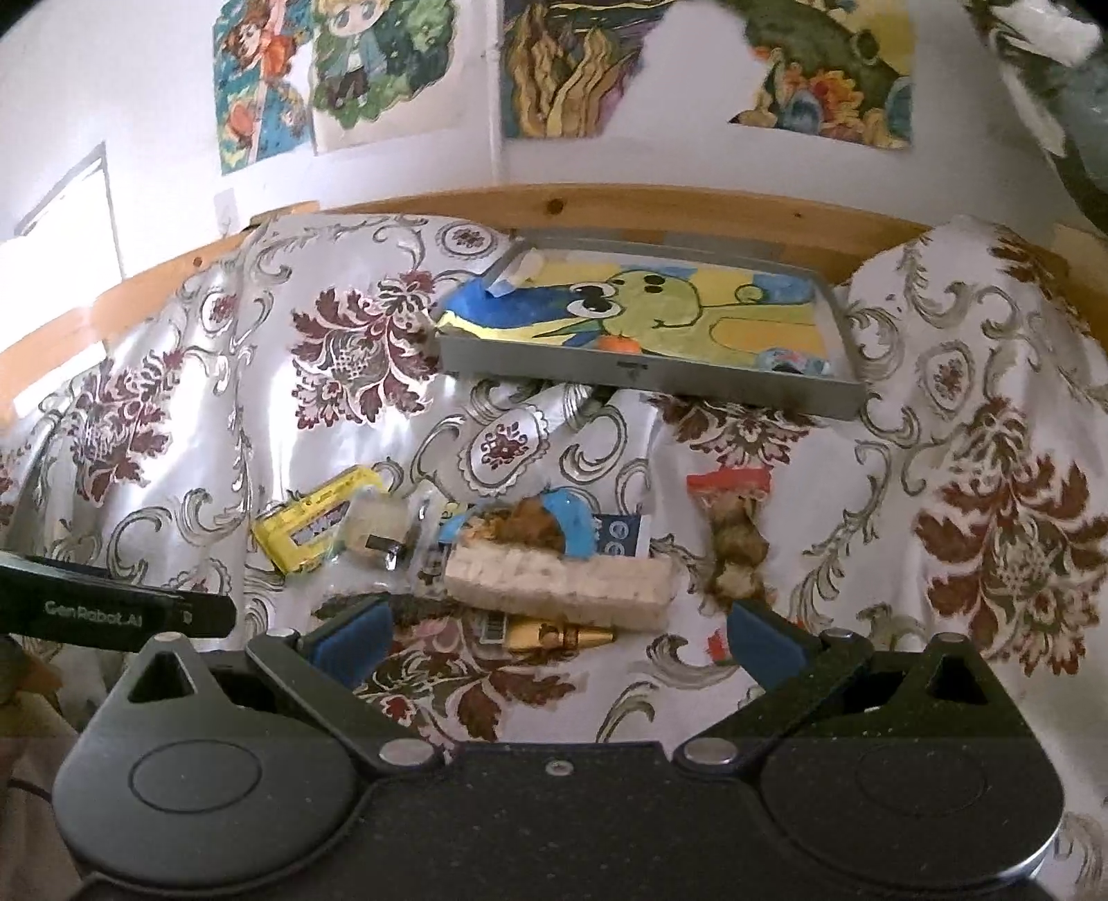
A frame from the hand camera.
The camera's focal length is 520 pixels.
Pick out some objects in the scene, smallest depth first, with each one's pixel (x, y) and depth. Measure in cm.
beige rectangular block: [631, 593]; 27.6 cm
clear plastic packet: [381, 542]; 32.0 cm
clear plastic packet: [730, 500]; 33.0 cm
yellow snack package: [297, 536]; 33.5 cm
gray shallow box: [841, 394]; 35.3 cm
colorful cartoon painting: [713, 315]; 49.7 cm
colorful cartoon painting: [566, 66]; 50.5 cm

